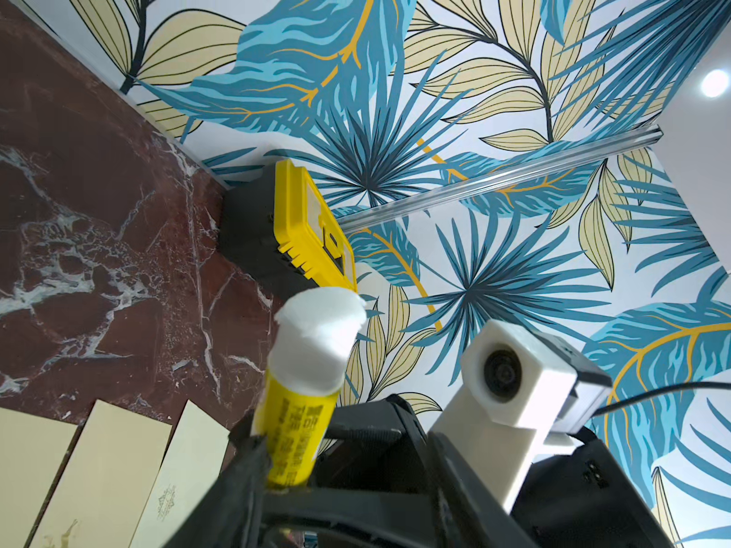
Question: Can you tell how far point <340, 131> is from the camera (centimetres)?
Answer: 60.8

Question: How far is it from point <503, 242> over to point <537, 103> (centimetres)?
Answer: 29.2

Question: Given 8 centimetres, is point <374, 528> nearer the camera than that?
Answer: no

